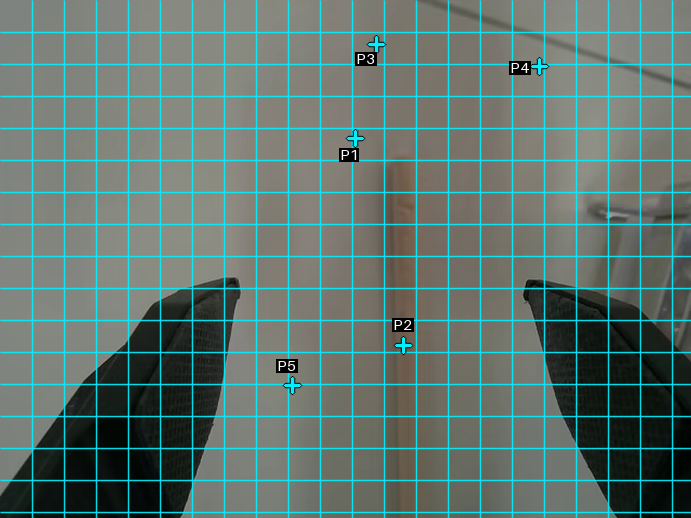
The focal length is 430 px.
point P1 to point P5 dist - 9 centimetres.
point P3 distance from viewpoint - 15 centimetres.
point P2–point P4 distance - 12 centimetres.
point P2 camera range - 15 centimetres.
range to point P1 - 15 centimetres.
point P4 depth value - 16 centimetres.
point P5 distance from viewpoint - 14 centimetres.
